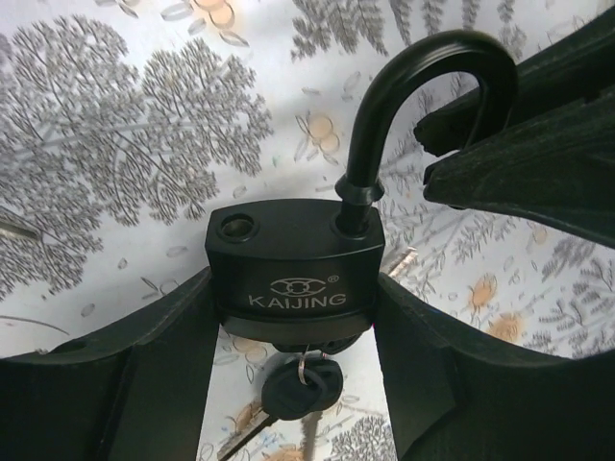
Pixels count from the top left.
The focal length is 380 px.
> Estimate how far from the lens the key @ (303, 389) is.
16.9 cm
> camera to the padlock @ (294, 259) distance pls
11.1 cm
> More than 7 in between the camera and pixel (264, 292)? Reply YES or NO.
NO
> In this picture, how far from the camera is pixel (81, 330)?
13.9 cm
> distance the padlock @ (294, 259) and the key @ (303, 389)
8.6 cm
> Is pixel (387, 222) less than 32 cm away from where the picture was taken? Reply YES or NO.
YES
